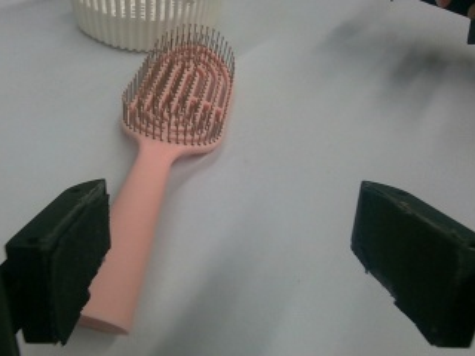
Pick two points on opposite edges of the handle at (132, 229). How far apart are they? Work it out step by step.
Physical size ≈ 10.4 cm
Endpoints: (103, 330), (157, 143)
Size in pixels = √((157 − 103)² + (330 − 143)²) = 195 px
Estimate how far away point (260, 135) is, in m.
0.247
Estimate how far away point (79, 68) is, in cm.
26.5
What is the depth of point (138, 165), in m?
0.184
